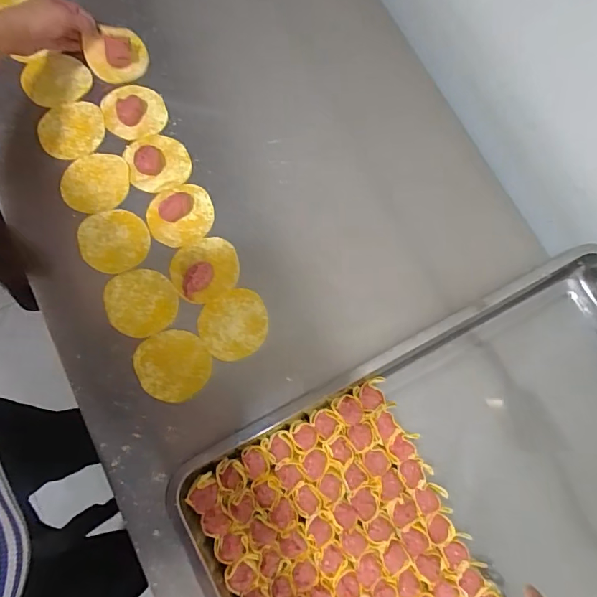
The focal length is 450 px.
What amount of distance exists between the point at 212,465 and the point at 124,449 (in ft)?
0.35

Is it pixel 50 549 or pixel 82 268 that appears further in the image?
pixel 82 268

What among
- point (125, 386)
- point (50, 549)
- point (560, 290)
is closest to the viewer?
point (50, 549)

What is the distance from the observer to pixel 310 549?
0.47m

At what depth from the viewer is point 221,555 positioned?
1.512 ft

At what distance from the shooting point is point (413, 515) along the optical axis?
0.48 m

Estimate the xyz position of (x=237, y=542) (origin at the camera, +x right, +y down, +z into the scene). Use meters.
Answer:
(-0.062, 0.250, 0.465)

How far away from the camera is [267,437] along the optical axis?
496 mm

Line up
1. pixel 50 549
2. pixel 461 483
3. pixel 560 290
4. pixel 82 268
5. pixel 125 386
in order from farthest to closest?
pixel 461 483, pixel 82 268, pixel 560 290, pixel 125 386, pixel 50 549

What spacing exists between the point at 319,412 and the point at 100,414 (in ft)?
0.82

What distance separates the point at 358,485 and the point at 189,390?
0.22 metres

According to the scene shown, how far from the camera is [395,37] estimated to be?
2.242 feet

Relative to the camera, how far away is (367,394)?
51.2 centimetres

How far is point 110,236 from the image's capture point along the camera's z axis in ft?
1.87

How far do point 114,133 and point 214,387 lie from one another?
36.4 cm

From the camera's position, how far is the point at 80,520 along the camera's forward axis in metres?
0.48

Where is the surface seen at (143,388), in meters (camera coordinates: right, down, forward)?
(-0.179, 0.104, 0.526)

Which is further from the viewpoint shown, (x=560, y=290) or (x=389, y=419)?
(x=560, y=290)

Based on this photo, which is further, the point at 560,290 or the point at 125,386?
the point at 560,290

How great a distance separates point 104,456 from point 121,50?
531mm

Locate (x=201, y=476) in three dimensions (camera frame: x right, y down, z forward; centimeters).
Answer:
(-10.2, 18.7, 48.0)

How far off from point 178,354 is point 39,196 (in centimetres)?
37.4

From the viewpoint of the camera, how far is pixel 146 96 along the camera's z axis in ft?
2.04
